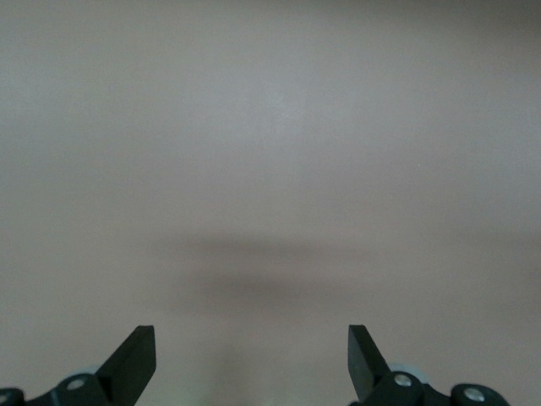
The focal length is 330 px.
### Give the depth of the spot at column 510, row 92 relative to the camera. (in metres) Reply in plain English.
The camera sees the spot at column 510, row 92 at a depth of 0.586 metres.

### What's the depth of the spot at column 396, row 326 in this frame in metres? Reply in plain English.
The camera is separated from the spot at column 396, row 326 by 0.647 metres.

### How far into the scene is the spot at column 436, row 53, counting from the camera in metres? Reply in plain English.
Seen from the camera, the spot at column 436, row 53 lies at a depth of 0.579 metres.

### Q: distance between the spot at column 396, row 326 and the spot at column 436, row 53 in metres? Reply in plain English.
The direct distance between the spot at column 396, row 326 and the spot at column 436, row 53 works out to 0.518 metres.

### If I drew a straight line from the spot at column 140, row 113 to the spot at column 330, row 343, how long would it be in metres? Reply in plain English.
Between the spot at column 140, row 113 and the spot at column 330, row 343, the distance is 0.575 metres.

### depth from camera for the spot at column 278, row 115
(in metres) Reply in plain English.
From where the picture was taken, the spot at column 278, row 115 is about 0.599 metres away.

### Tell me the distance from the viewpoint to the spot at column 235, row 155. (in metres) Reply in plain English.
From the viewpoint of this photo, the spot at column 235, row 155 is 0.610 metres away.

